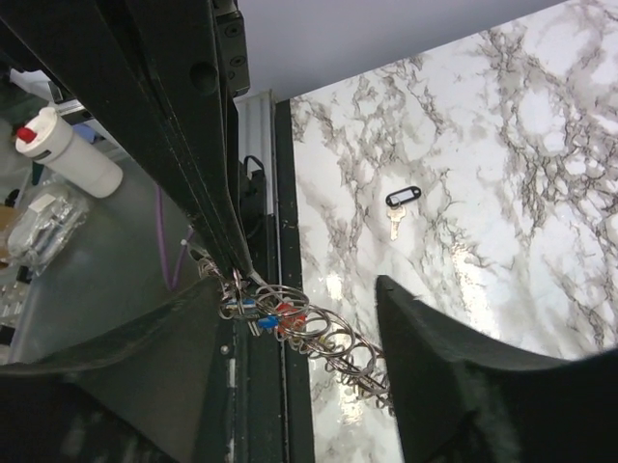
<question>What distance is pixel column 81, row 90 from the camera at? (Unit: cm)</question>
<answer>The camera is 10.0 centimetres from pixel column 81, row 90.</answer>
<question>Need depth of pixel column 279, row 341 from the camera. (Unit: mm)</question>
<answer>489 millimetres from the camera.</answer>
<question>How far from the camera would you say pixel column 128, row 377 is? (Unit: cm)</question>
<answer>Somewhere near 7.5 centimetres.</answer>
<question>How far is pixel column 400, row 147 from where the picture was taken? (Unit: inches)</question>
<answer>That's 22.0 inches.</answer>
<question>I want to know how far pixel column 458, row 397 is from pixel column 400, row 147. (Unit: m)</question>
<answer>About 0.528 metres.</answer>
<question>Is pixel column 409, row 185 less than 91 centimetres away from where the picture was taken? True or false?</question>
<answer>True.</answer>
